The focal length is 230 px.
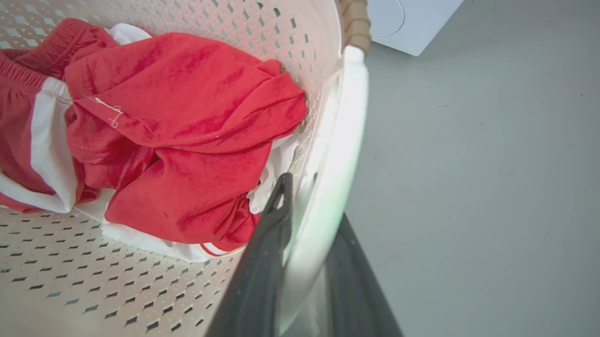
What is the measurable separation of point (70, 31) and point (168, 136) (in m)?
0.149

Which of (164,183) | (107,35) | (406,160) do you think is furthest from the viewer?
(406,160)

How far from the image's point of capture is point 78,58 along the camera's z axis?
0.641 ft

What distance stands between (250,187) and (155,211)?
0.244 feet

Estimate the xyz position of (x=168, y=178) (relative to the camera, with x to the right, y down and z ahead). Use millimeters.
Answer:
(-98, 9, 174)

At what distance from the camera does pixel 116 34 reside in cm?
21.8

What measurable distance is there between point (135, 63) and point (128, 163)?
0.283 feet

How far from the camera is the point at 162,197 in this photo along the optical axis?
0.566 feet

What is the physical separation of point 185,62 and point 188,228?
5.34 inches

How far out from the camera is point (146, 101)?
0.604ft

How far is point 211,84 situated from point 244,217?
4.46 inches

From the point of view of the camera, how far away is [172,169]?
17.6 centimetres

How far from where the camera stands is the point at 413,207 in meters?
0.287

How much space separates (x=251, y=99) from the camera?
17.7 centimetres

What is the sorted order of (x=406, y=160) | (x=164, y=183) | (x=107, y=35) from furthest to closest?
(x=406, y=160) > (x=107, y=35) > (x=164, y=183)

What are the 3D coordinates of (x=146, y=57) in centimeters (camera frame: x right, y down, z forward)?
(-13.2, -9.4, 19.6)

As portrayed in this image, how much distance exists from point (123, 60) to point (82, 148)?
81 mm

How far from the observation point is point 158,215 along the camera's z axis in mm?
176

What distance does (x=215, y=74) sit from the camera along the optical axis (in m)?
0.188

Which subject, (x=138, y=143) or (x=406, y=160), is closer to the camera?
(x=138, y=143)

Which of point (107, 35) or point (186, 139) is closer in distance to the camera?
point (186, 139)

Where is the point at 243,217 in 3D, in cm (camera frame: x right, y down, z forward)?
(-4.6, 4.4, 19.7)
